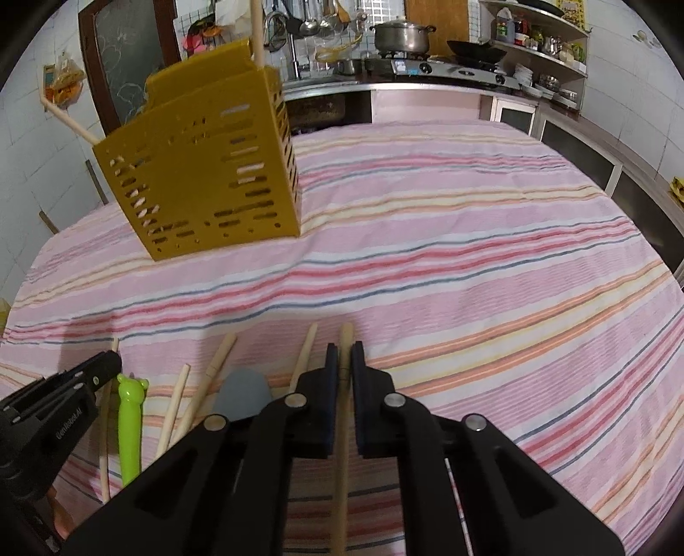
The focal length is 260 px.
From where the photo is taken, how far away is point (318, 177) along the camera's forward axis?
256 millimetres

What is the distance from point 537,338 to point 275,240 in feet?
0.653

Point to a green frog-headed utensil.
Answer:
(130, 427)

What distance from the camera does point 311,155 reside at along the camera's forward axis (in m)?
0.289

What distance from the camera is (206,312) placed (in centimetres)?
16.0

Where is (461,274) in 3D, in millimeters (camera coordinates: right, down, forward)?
(78, -4, 161)

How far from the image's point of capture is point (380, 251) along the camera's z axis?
0.587 feet

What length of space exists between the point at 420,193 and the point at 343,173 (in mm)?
84

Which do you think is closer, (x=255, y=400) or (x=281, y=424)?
(x=281, y=424)

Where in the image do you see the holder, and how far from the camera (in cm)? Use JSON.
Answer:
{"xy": [201, 170], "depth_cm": 15.3}

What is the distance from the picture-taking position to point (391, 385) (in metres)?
0.084

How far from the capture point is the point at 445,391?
0.383 ft

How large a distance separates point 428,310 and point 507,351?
5.4 cm

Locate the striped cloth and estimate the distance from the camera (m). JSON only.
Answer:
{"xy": [469, 265], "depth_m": 0.165}

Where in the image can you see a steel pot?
(400, 33)

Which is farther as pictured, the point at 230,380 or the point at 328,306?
the point at 328,306

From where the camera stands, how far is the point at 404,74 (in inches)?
29.98

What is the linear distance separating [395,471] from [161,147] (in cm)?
23.5

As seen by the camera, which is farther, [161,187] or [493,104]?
[493,104]

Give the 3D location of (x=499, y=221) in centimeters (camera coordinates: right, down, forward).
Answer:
(13.3, -5.1, 19.2)

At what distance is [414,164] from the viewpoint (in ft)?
0.842
